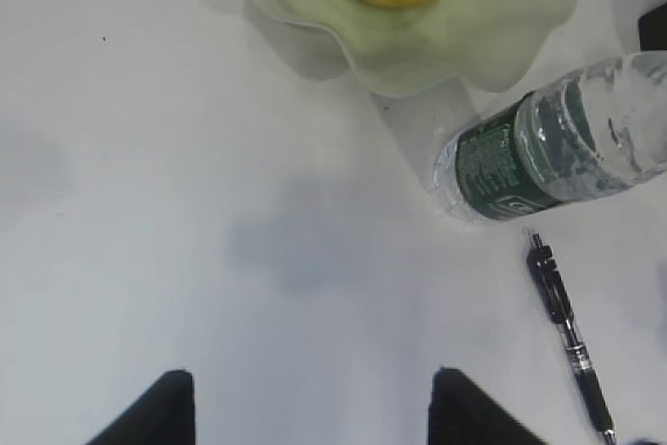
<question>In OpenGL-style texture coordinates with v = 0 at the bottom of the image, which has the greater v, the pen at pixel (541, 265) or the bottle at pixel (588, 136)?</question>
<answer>the bottle</answer>
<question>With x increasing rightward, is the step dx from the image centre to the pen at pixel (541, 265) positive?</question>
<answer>yes</answer>
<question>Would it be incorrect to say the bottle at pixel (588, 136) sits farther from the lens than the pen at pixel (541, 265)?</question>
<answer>yes</answer>
